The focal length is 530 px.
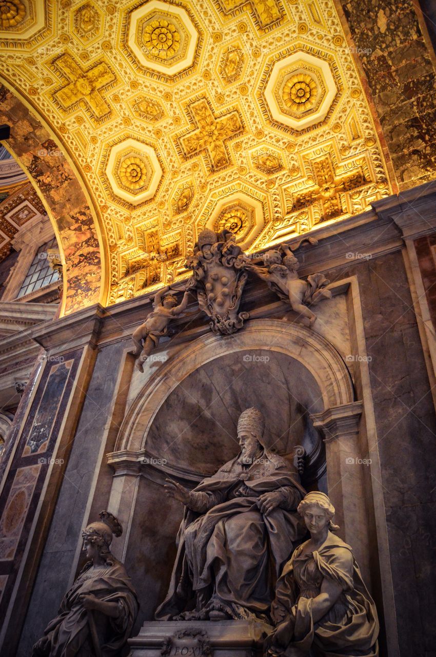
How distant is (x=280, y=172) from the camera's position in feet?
26.5

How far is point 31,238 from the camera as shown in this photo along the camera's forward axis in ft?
47.7

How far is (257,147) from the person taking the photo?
8.17 meters

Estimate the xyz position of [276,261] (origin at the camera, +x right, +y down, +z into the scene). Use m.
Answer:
(0.72, -0.83, 6.49)

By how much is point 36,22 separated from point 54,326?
4.59m

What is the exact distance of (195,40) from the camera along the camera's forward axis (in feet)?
25.4

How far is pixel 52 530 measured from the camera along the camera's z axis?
6.41m

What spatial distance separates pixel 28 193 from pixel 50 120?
597cm

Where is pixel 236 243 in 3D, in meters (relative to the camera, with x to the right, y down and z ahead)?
(0.26, -1.22, 7.55)

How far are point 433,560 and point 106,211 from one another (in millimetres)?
7217

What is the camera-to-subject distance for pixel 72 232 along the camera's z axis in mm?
9133

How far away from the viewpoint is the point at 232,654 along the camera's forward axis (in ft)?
13.2

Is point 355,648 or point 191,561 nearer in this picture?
point 355,648

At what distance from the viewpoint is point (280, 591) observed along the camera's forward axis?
166 inches

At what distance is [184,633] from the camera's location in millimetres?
4363

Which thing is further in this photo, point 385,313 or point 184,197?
point 184,197

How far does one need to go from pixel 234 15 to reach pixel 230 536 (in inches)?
268

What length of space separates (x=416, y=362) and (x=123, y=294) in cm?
497

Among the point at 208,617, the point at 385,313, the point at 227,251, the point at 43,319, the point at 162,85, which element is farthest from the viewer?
the point at 43,319

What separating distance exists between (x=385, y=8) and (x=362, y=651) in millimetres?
6829

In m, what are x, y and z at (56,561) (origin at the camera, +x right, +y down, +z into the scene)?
(-1.88, 2.70, 6.09)

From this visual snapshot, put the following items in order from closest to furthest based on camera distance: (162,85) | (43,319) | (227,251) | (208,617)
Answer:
(208,617)
(227,251)
(162,85)
(43,319)

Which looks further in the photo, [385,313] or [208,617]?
[385,313]
